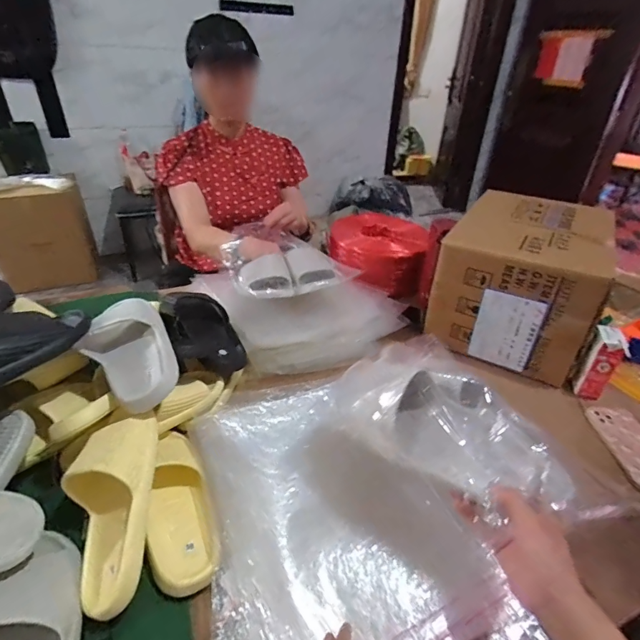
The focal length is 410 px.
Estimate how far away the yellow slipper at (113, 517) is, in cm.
48.8
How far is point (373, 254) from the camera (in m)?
0.997
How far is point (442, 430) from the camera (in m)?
0.434
